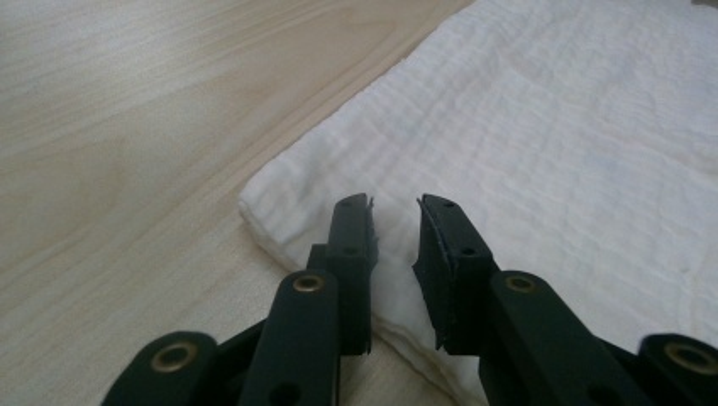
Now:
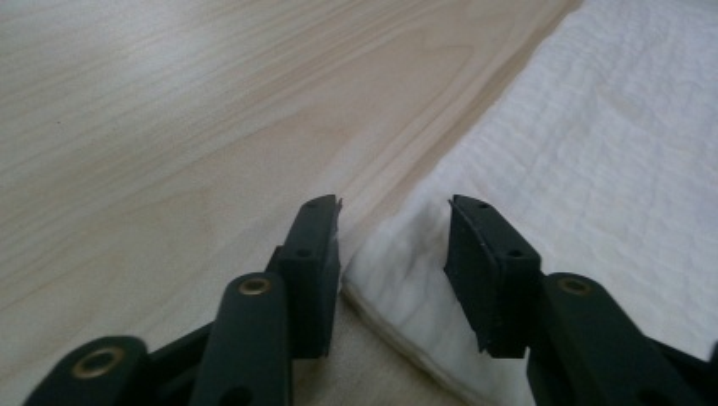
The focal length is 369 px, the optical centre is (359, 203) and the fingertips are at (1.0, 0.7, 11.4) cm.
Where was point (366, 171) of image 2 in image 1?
[279, 126]
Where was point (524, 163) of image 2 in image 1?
[421, 107]
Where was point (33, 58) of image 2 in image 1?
out of view
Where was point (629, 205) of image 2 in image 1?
[521, 148]
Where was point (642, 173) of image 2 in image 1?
[538, 122]
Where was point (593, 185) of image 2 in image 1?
[487, 130]
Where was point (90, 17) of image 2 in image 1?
out of view
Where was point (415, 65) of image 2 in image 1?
[339, 37]
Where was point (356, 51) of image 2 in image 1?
[283, 25]
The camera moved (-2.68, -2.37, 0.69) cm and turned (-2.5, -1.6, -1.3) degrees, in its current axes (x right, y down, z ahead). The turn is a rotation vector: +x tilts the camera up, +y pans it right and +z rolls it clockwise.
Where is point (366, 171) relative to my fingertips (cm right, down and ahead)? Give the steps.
Match in image 1: (279, 126)
Lens distortion: small
Corrected for the turn = (279, 126) rotated by (2.5, 1.6, 1.3) degrees = (291, 108)
Parallax in x = 291 - 366 = -75 px
Pixels from centre = 291 - 359 = -68 px
Depth = (focal length * move right - pixels from centre * move ahead) / parallax = (369 * (-2.68) - (-68) * 0.69) / (-75) = (-988.92 - (-46.92)) / (-75) = -942 / (-75) = 12.6 cm
Right of the camera = (x - centre x) * depth / focal length = (366 - 359) * 12.6 / 369 = 0.2 cm
Down from the camera = (y - centre y) * depth / focal length = (171 - 203) * 12.6 / 369 = -1.1 cm
From the fingertips = (right, down, depth) - fingertips = (0.2, -1.1, 12.6) - (1.0, 0.7, 11.4) = (-0.8, -1.8, 1.2) cm
If I closed now, would that point be between the fingertips? no
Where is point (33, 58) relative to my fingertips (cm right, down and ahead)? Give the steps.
Match in image 1: out of view, so can't triangulate
Depth ~ 13.5 cm
Right of the camera ~ -12.1 cm
Down from the camera ~ -5.4 cm
From the fingertips = (right, down, depth) - fingertips = (-12.1, -5.4, 13.5) - (1.0, 0.7, 11.4) = (-13.1, -6.1, 2.1) cm
If I closed now, would that point be between the fingertips? no
